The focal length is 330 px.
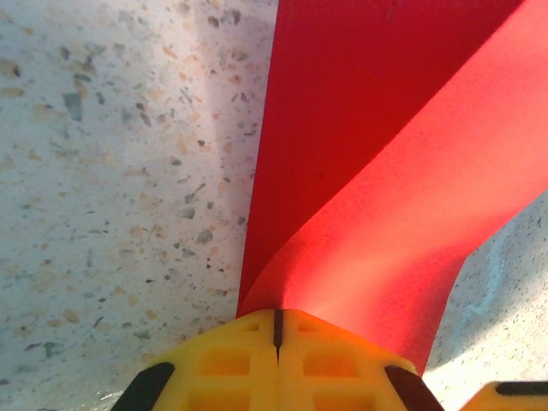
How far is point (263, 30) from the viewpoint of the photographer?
0.067 m

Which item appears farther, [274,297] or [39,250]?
[274,297]

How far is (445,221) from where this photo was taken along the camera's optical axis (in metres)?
0.114

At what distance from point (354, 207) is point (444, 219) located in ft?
0.159

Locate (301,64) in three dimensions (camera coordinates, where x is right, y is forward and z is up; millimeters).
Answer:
(6, 68, 29)

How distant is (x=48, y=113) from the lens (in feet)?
0.176

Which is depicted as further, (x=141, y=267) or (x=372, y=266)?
(x=372, y=266)

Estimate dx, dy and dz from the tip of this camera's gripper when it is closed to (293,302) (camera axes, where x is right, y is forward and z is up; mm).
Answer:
(4, 0, 7)

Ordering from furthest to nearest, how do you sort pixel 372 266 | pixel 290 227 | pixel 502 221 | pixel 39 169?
pixel 502 221 > pixel 372 266 > pixel 290 227 > pixel 39 169

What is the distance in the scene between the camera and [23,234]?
5.7cm

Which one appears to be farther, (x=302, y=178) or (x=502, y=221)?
(x=502, y=221)

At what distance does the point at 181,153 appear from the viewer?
0.067 metres

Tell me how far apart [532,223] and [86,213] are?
0.196 m

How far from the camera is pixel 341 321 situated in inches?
4.31

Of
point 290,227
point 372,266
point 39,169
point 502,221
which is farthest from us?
point 502,221

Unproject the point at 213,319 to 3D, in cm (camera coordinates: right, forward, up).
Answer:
(-1.5, 8.3, -2.9)

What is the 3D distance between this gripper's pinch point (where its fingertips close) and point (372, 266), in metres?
0.036

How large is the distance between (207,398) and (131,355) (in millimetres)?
26

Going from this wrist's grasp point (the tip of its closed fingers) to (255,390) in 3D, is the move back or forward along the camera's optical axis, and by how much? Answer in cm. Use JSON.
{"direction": "back", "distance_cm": 3.8}

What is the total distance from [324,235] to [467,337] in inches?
5.31

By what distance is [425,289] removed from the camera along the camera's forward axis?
5.14 inches

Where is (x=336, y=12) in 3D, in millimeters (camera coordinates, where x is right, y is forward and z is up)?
(12, 63, 37)

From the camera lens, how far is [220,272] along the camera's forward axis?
0.080 meters

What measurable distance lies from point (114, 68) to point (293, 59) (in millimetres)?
34

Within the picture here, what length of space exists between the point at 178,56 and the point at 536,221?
0.189 metres

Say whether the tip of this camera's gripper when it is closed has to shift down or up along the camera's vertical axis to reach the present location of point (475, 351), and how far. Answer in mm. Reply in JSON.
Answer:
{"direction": "down", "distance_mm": 46}

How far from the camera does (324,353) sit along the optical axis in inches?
2.74
